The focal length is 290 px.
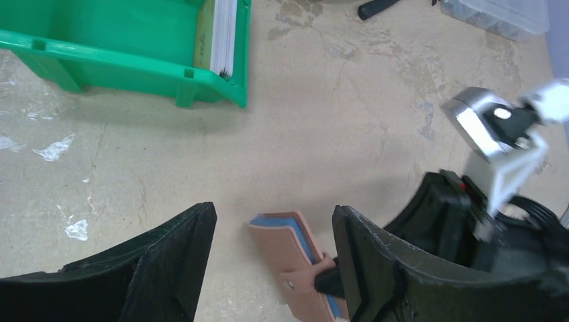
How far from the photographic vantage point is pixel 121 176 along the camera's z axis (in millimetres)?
254

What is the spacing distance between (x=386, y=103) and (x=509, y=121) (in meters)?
0.229

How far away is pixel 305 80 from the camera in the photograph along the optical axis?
338 mm

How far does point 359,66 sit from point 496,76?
28.1cm

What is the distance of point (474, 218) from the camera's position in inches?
6.82

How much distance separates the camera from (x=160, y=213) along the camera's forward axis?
263mm

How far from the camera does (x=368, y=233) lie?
101 millimetres

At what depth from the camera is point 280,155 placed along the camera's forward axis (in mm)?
314

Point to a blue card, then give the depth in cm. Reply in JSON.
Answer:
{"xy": [300, 232], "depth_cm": 22.7}

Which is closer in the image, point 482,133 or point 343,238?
point 343,238

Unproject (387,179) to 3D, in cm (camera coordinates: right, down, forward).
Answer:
(12.5, 2.0, 36.6)

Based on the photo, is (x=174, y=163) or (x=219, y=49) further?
(x=174, y=163)

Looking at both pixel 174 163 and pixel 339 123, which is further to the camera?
pixel 339 123

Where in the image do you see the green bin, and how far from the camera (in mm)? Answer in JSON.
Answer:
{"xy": [121, 64], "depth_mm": 193}

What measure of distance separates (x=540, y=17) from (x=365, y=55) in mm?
347

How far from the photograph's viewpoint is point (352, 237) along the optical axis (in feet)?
0.370

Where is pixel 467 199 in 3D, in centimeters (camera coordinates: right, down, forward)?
(10.8, 2.2, 17.3)

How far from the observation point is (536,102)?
0.147 m

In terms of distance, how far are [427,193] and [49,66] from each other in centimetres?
27.7
